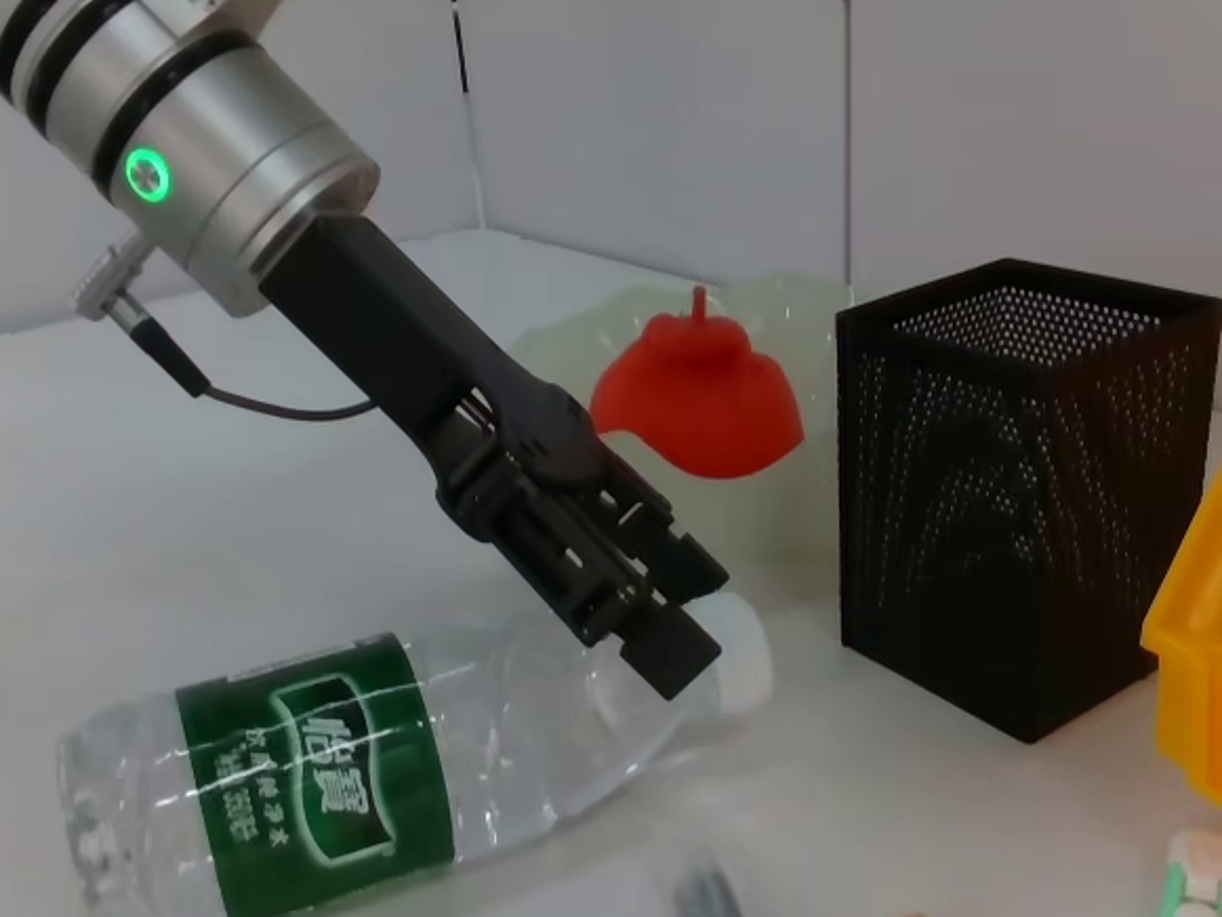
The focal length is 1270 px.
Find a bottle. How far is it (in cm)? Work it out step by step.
Location: (234, 804)
Edges: (390, 636), (450, 865)
Size in pixels = sqrt((450 - 390)^2 + (865 - 636)^2) = 237 px
Physical size: about 5.7 cm
Depth = focal length * physical size / size in pixels = 1270 * 5.7 / 237 = 30.5 cm
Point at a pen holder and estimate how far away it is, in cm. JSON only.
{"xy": [1027, 404], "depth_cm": 31.4}
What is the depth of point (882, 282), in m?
0.69
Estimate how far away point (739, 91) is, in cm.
73.7
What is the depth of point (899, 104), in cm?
64.2
